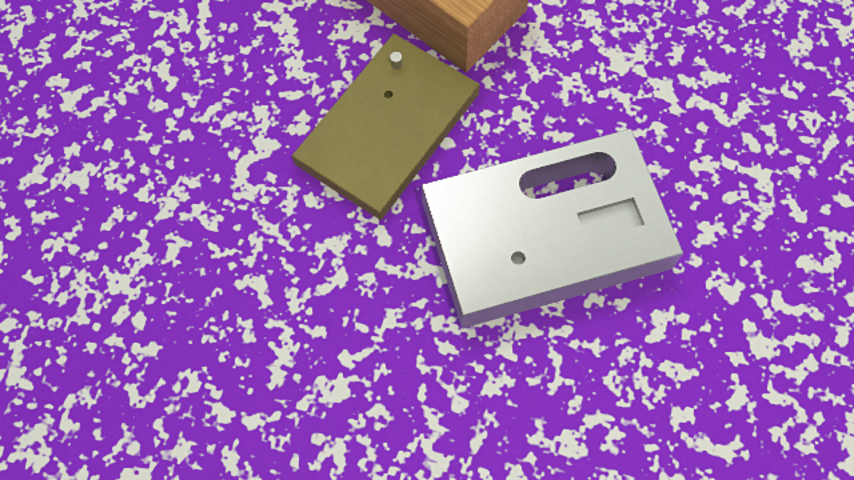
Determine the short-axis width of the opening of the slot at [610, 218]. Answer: About 1.7 cm
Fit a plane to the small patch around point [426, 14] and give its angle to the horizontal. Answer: About 90°
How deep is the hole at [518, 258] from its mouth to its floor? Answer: About 0.7 cm
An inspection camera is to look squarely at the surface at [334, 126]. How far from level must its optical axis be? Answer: About 90°
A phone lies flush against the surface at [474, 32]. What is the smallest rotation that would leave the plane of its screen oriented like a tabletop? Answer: About 90°
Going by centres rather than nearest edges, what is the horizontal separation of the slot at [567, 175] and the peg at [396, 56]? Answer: About 12.5 cm
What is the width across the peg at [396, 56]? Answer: About 0.7 cm
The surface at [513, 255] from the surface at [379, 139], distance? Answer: About 10.6 cm
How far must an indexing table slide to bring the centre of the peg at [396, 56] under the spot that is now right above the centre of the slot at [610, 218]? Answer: About 15.9 cm
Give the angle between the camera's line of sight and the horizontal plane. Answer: About 69°
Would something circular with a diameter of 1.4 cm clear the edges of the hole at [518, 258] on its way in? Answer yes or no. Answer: No
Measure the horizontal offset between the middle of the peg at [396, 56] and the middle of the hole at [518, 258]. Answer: About 14.6 cm
